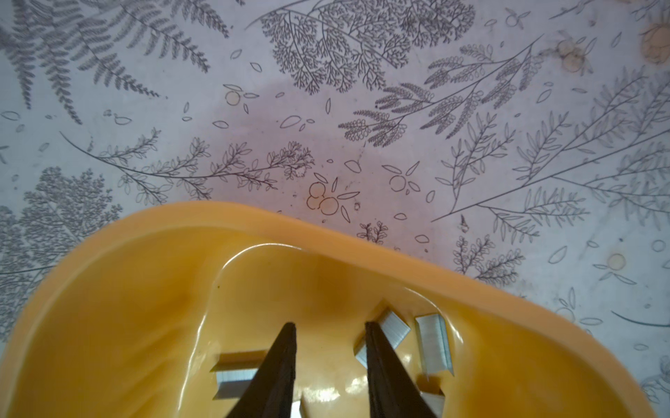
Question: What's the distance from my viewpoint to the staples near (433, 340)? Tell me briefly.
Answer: Roughly 11.2 cm.

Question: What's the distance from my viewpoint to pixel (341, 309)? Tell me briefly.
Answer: Roughly 11.5 cm.

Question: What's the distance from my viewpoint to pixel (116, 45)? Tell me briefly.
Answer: Roughly 12.3 cm.

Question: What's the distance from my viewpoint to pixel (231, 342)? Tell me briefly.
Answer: Roughly 11.7 cm.

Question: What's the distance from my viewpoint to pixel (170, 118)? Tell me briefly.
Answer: Roughly 12.3 cm.

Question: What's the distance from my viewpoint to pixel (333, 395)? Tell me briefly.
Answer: Roughly 11.6 cm.

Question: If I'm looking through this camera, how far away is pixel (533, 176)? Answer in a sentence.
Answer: The depth is 12.0 cm.

